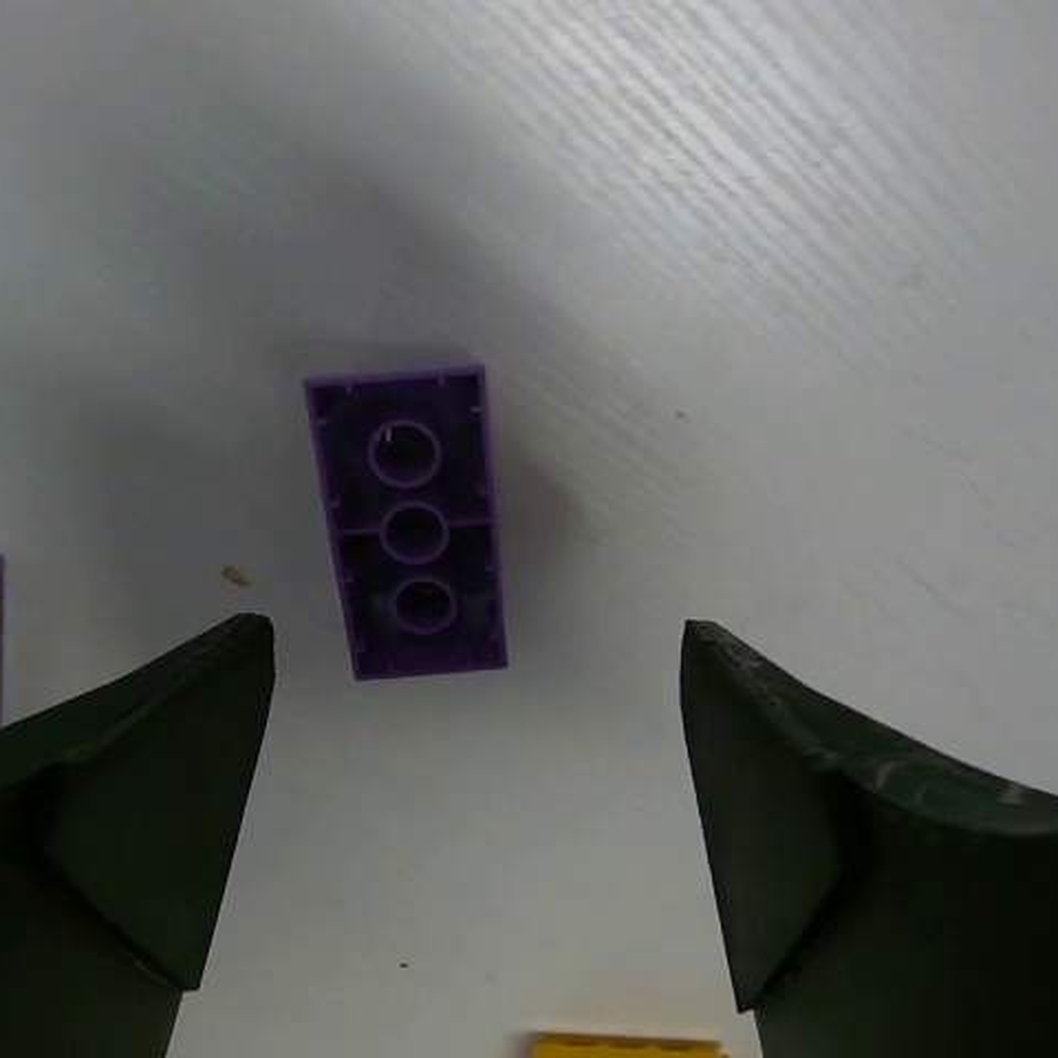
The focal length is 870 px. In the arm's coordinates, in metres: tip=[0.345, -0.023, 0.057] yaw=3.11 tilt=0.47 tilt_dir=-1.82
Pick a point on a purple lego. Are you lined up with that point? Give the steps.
Purple lego: pixel (400, 439)
Going straight down, the gripper lands at: (464, 575)
Offset right in the picture ~ -0.011 m
Offset up in the picture ~ 0.029 m
Picture right, in the arm's axes = (cos(yaw), sin(yaw)) = (cos(3.11), sin(3.11)) = (-1.000, 0.032)
Picture up, in the arm's axes = (-sin(yaw), cos(yaw)) = (-0.032, -1.000)
Move = offset right * picture right + offset up * picture up = -0.011 * (-1.000, 0.032) + 0.029 * (-0.032, -1.000) = (0.010, -0.029) m
Target = tip + move = (0.345, -0.023) + (0.010, -0.029) = (0.355, -0.052) m
Length of the move = sqrt(0.010**2 + (-0.029)**2) = 0.031 m
Lined up (within 0.02 m)? 0.031 >= 0.02, so no
